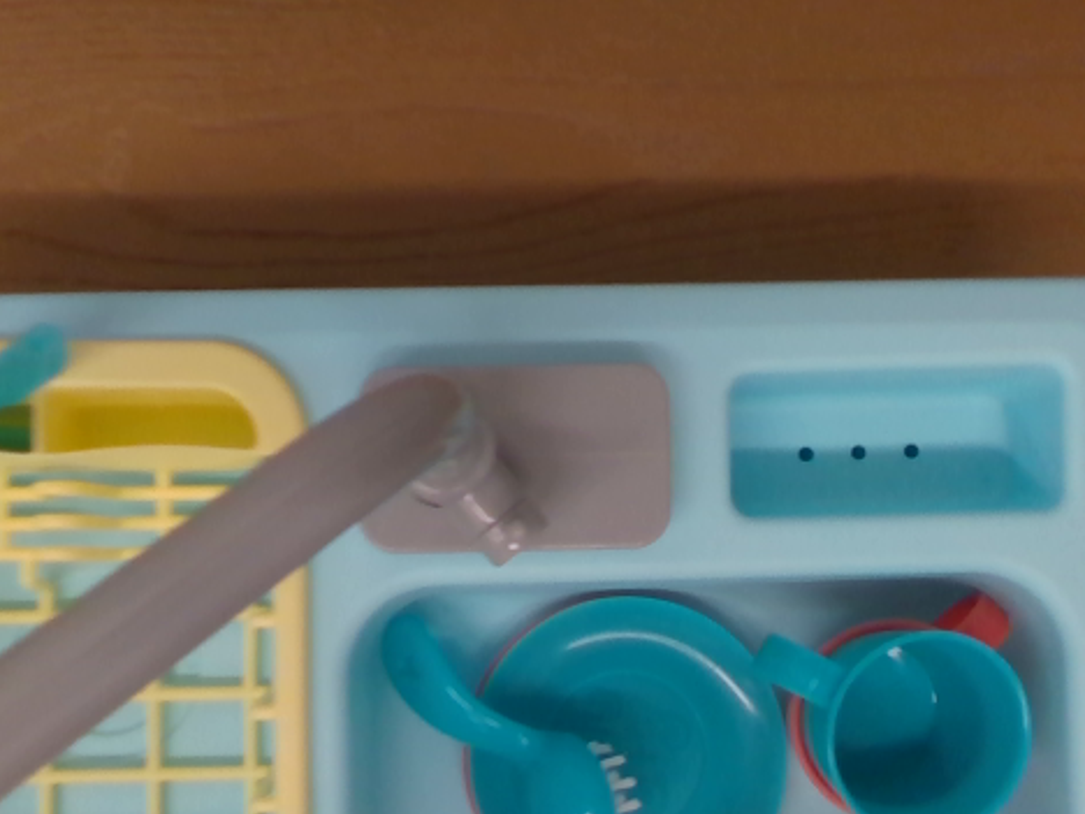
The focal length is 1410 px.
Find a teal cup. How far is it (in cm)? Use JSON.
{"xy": [919, 713], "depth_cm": 42.7}
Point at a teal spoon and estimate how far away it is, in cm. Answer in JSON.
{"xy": [569, 791], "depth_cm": 41.1}
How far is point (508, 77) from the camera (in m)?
0.496
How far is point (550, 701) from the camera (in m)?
0.440
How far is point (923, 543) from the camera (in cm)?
38.9
